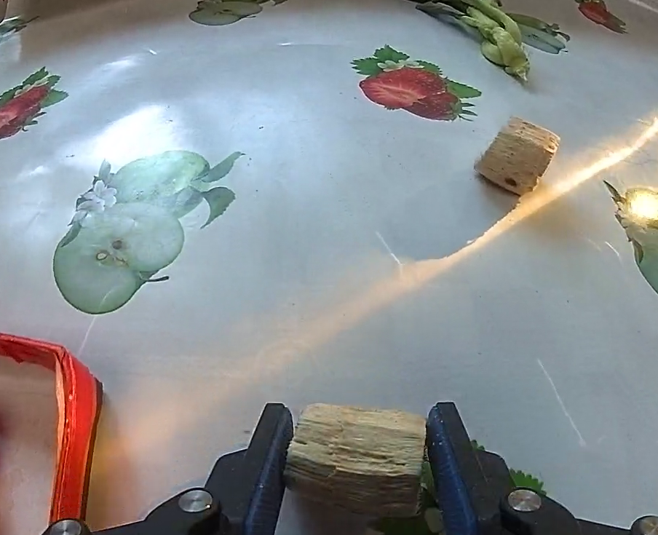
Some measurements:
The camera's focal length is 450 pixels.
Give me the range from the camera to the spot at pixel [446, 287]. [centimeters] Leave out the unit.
16.8
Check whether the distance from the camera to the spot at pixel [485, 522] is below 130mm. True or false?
true
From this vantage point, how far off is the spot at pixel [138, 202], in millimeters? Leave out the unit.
191
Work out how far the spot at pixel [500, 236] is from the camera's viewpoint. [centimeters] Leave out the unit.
18.5
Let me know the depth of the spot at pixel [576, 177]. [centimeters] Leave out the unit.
21.6
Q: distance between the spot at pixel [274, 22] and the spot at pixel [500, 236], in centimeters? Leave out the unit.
24.8
